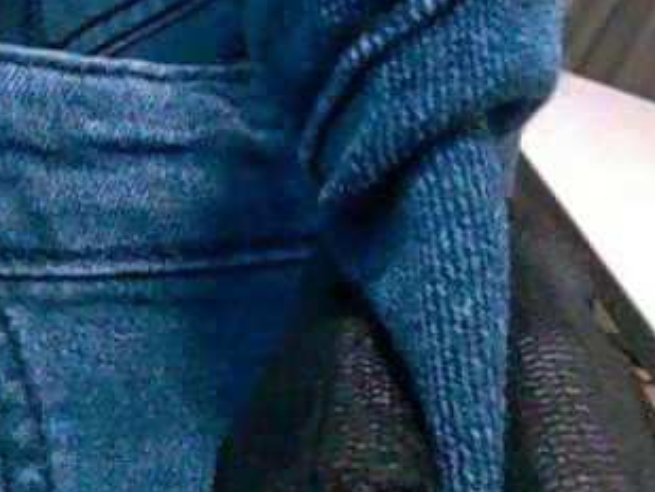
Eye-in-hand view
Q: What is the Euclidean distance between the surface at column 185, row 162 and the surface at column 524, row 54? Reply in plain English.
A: Looks like 1.9 inches.
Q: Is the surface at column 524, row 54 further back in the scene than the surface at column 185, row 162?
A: No.
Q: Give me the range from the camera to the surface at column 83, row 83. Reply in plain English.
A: Looks like 3.8 inches.
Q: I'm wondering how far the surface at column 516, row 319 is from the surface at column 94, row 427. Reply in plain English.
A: Around 2.3 inches, point to point.
